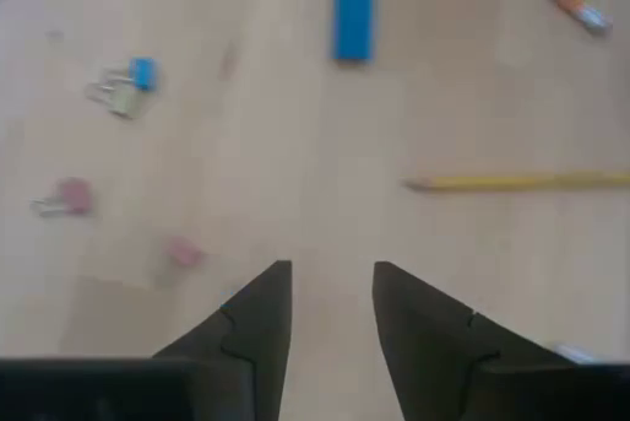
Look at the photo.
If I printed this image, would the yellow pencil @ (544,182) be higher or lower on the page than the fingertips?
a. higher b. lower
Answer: a. higher
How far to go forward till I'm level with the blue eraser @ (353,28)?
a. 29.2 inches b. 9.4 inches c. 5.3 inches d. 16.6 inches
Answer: c. 5.3 inches
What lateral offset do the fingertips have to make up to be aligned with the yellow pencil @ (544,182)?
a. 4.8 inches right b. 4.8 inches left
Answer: a. 4.8 inches right
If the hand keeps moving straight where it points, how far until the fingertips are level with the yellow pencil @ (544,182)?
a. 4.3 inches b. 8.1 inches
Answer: a. 4.3 inches
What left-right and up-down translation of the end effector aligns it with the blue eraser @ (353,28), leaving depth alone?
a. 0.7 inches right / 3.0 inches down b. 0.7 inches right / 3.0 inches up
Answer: b. 0.7 inches right / 3.0 inches up
